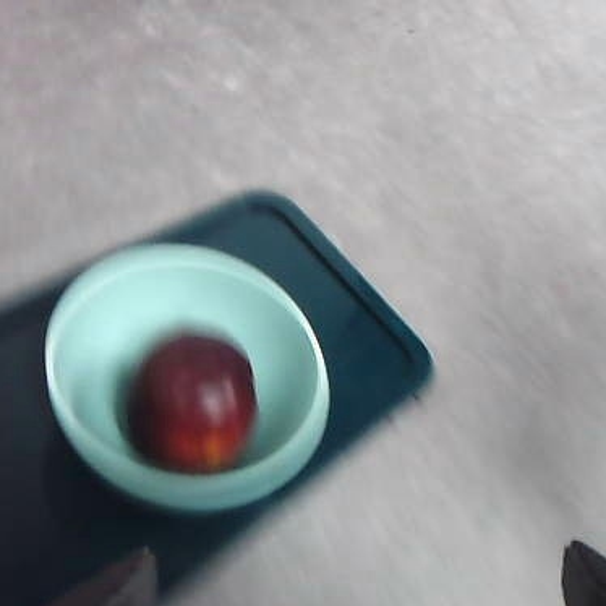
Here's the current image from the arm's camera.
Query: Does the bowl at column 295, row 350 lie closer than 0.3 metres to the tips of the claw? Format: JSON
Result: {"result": true}
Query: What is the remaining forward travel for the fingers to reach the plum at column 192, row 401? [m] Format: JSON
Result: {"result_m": 0.191}
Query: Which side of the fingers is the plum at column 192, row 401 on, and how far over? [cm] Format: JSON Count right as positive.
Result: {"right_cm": -7.5}
